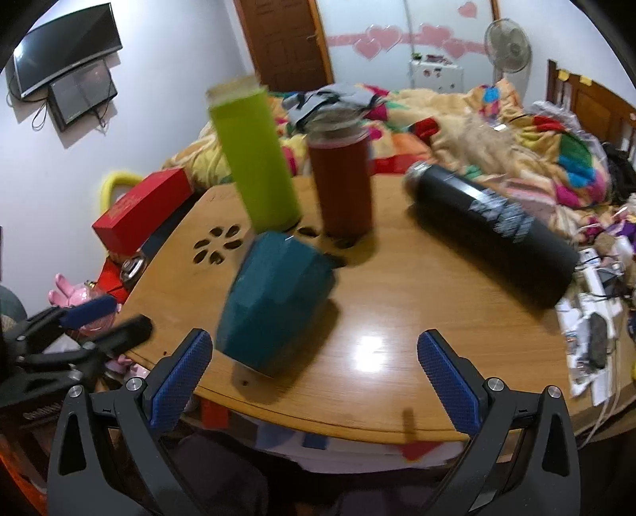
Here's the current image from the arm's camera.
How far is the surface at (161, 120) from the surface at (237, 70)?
~52.2 inches
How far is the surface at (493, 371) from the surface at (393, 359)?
~3.3 inches
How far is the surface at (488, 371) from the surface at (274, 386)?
~6.5 inches
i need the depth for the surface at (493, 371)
~5.4 inches
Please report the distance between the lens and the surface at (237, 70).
~76.1 inches
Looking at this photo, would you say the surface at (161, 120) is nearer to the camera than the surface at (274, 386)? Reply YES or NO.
NO
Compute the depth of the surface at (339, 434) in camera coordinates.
~5.3 inches
